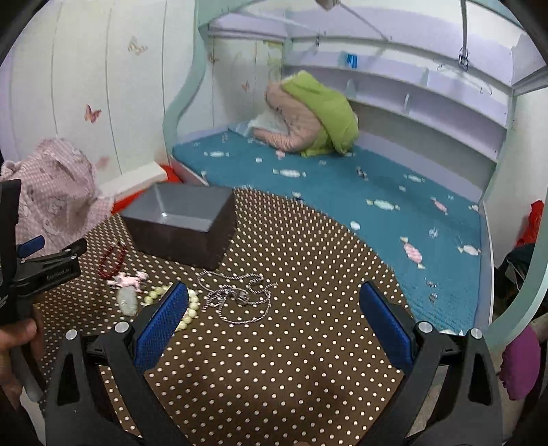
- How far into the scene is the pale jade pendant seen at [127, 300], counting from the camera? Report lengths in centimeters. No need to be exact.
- 20 centimeters.
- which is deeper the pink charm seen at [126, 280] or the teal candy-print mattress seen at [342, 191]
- The teal candy-print mattress.
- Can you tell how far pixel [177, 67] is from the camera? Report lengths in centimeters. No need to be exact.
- 105 centimeters.
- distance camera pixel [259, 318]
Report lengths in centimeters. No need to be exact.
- 21 centimeters.
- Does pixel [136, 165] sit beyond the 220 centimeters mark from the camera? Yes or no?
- No.
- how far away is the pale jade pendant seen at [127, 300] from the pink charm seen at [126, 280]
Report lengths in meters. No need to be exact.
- 0.03 meters.
